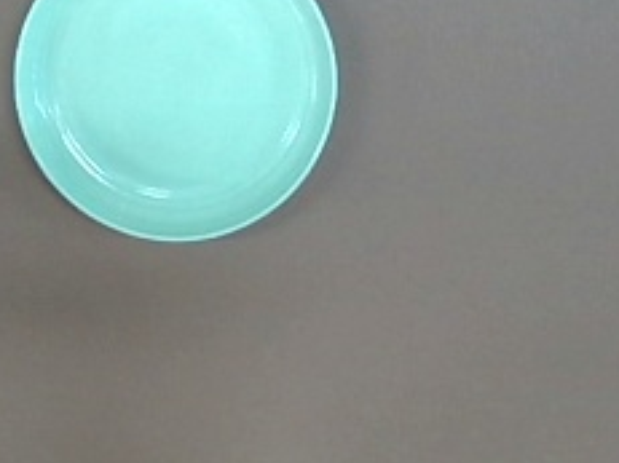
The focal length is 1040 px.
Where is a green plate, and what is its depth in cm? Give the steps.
Pixel: (178, 52)
Edge pixels: (14, 80), (336, 80)
Size in pixels = 336 − 14 = 322 px
Real size ≈ 19.8 cm
Depth = focal length × real size ÷ size in pixels = 1040 × 19.8 ÷ 322 = 64.0 cm
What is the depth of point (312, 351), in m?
0.698
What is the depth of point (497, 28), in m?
0.649
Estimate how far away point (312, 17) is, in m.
0.630
